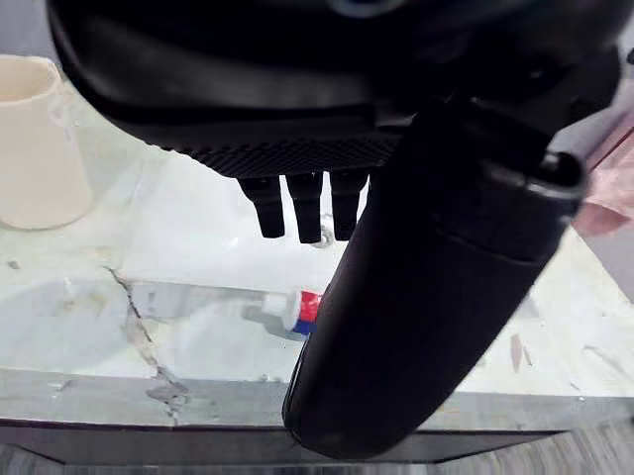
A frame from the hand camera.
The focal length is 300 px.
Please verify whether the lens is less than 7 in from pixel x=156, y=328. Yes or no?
no
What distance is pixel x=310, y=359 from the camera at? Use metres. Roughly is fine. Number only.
0.08
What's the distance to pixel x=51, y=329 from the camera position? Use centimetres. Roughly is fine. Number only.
24
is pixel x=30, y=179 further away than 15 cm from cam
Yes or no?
yes
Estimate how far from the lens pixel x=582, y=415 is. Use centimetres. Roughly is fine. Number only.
36
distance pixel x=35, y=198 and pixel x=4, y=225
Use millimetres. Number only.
50
